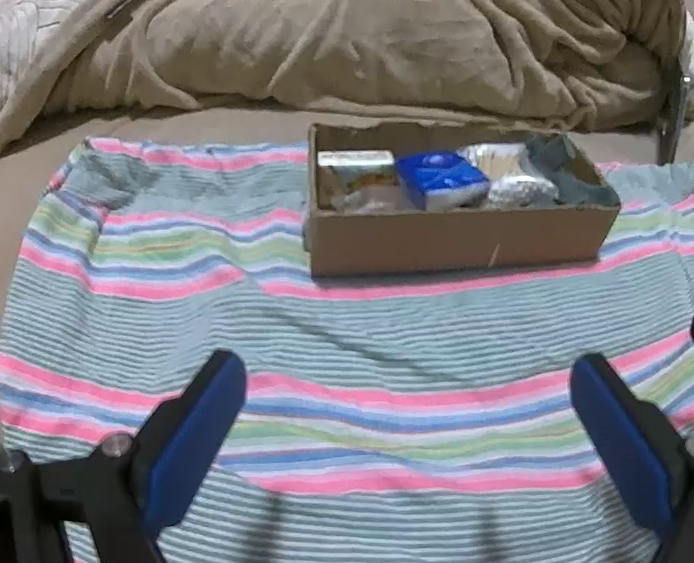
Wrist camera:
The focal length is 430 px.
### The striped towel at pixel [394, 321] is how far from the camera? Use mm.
It's 301 millimetres away.

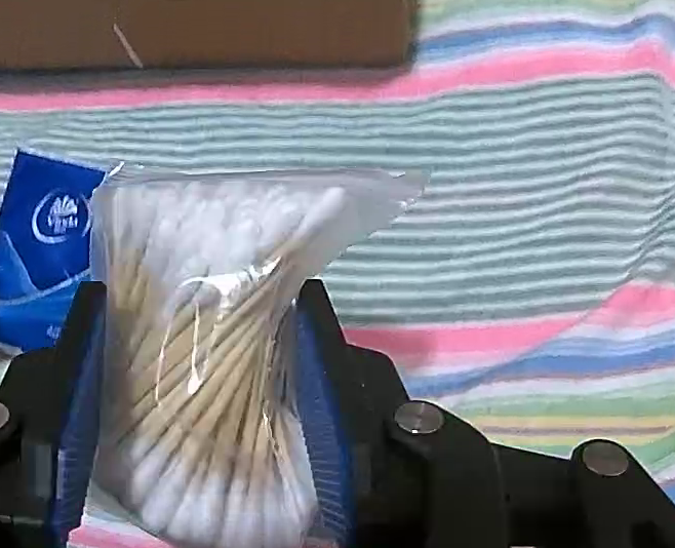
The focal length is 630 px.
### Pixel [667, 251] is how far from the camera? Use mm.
It's 189 millimetres away.

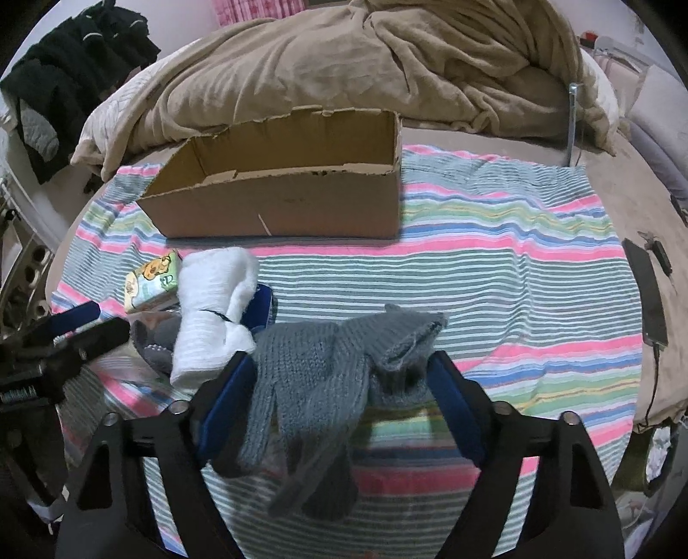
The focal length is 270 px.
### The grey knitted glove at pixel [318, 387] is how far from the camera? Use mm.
It's 102 millimetres away.

